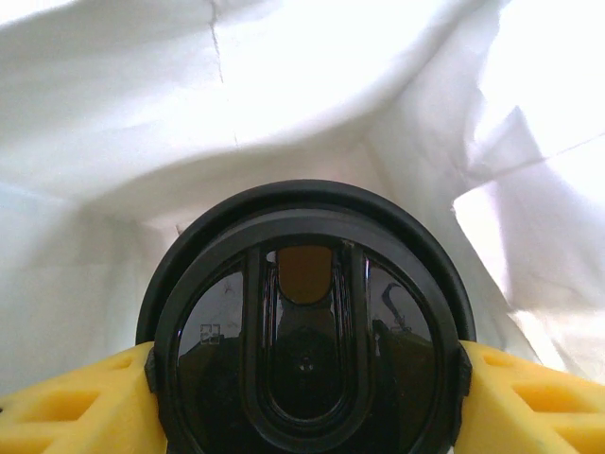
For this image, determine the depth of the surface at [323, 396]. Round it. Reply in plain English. Close to 8 centimeters.
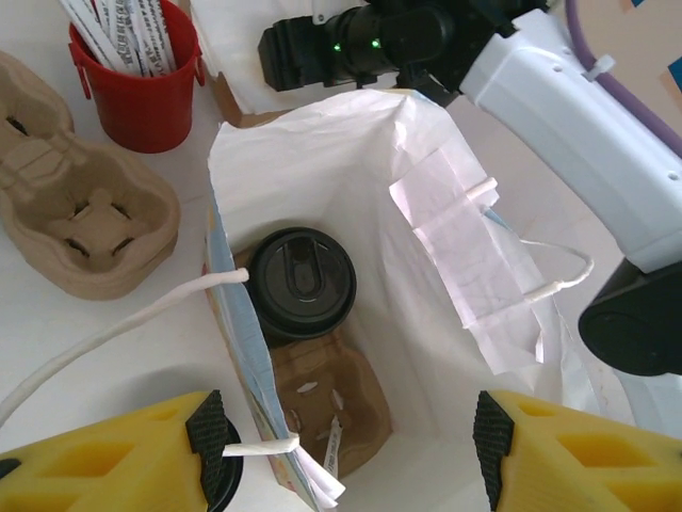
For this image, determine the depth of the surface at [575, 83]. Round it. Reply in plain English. Close to 25 centimeters.
